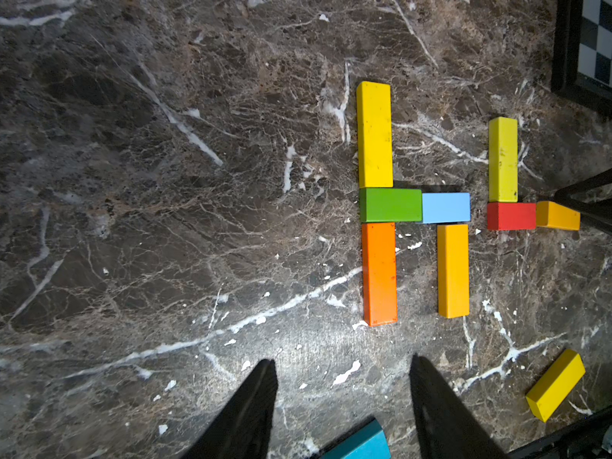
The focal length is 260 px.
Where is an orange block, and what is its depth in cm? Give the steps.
Pixel: (377, 233)
Opposite edges: (378, 223), (381, 324)
Apparent size = sqrt((381 - 378)^2 + (324 - 223)^2) = 101 px
True size ≈ 8.8 cm
Depth = focal length * true size / apparent size = 260 * 8.8 / 101 = 22.7 cm
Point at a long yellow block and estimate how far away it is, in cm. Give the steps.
Pixel: (546, 396)
Opposite edges: (532, 412), (579, 355)
Apparent size = sqrt((579 - 532)^2 + (412 - 355)^2) = 74 px
True size ≈ 9.3 cm
Depth = focal length * true size / apparent size = 260 * 9.3 / 74 = 32.7 cm
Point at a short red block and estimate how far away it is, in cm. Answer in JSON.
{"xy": [510, 215], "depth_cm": 29.3}
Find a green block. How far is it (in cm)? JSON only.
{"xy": [388, 204], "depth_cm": 24.1}
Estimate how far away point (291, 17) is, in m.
0.226
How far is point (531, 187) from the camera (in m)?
0.324
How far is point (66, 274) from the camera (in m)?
0.177
